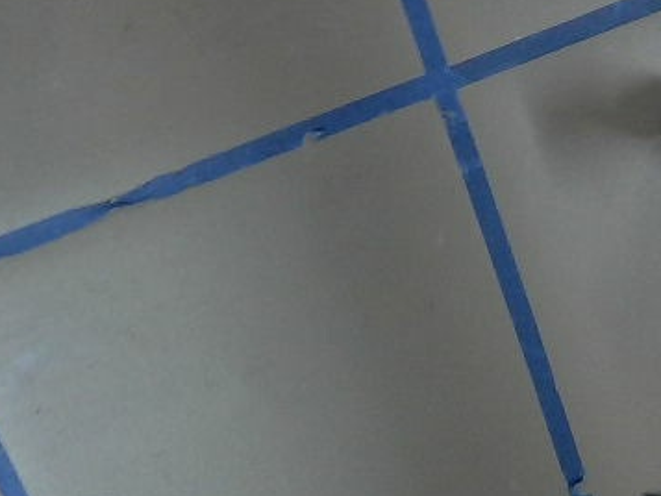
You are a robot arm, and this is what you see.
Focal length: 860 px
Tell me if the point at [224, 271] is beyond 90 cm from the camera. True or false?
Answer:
false
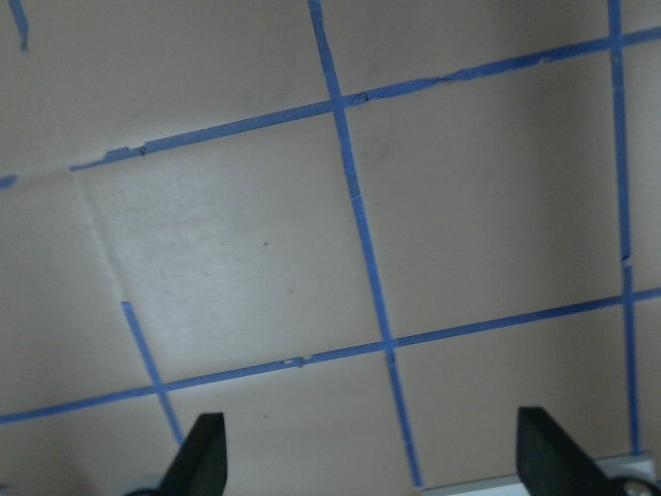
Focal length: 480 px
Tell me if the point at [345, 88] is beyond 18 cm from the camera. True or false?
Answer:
true
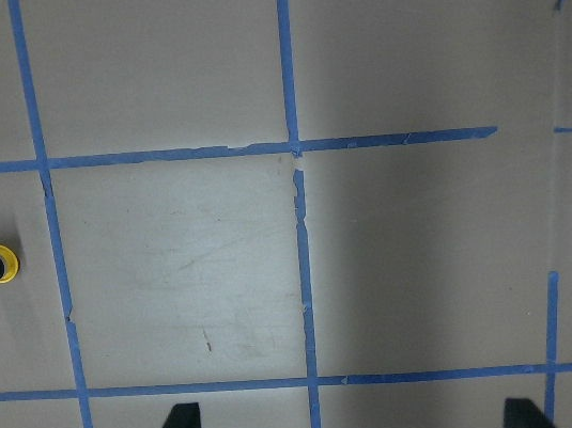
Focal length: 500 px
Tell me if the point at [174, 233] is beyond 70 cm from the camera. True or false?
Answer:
false
